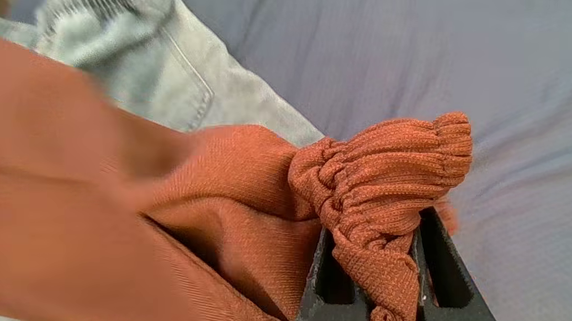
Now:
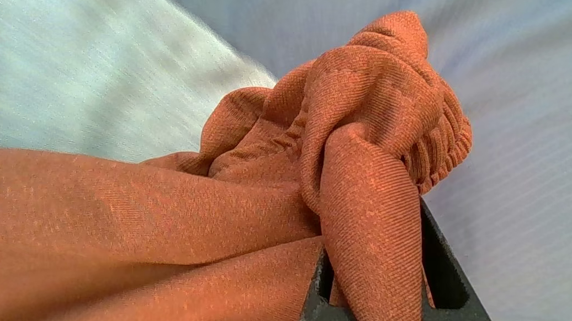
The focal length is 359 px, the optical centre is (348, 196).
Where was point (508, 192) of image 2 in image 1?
[520, 267]
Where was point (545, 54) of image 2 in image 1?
[545, 188]
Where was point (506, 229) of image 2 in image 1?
[518, 289]
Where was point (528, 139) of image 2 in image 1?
[533, 236]
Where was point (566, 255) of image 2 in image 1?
[556, 310]
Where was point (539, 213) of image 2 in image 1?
[539, 282]
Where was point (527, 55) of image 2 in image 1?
[534, 188]
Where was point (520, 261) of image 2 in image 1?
[526, 310]
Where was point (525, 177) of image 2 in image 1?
[531, 259]
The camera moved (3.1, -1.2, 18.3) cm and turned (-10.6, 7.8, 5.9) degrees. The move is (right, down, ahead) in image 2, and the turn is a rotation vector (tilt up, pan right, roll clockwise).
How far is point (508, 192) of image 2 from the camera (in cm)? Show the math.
Match in image 1: (520, 267)
Lens distortion: small
Without the rotation = (520, 267) rotated by (10.6, -7.8, -5.9) degrees = (464, 183)
Shift in x = 464 - 508 = -44 px
Pixels from centre = 464 - 348 = 116 px
Depth = (focal length * move right - pixels from centre * move ahead) / shift = (359 * 3.1 - 116 * 18.3) / (-44) = (1112.9 - 2122.8) / (-44) = -1009.9 / (-44) = 23.0 cm
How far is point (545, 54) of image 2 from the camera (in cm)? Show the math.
Match in image 1: (545, 188)
Lens distortion: small
Without the rotation = (545, 188) rotated by (10.6, -7.8, -5.9) degrees = (484, 106)
Shift in x = 484 - 545 = -61 px
Pixels from centre = 484 - 348 = 136 px
Depth = (focal length * move right - pixels from centre * move ahead) / shift = (359 * 3.1 - 136 * 18.3) / (-61) = (1112.9 - 2488.8) / (-61) = -1375.9 / (-61) = 22.6 cm
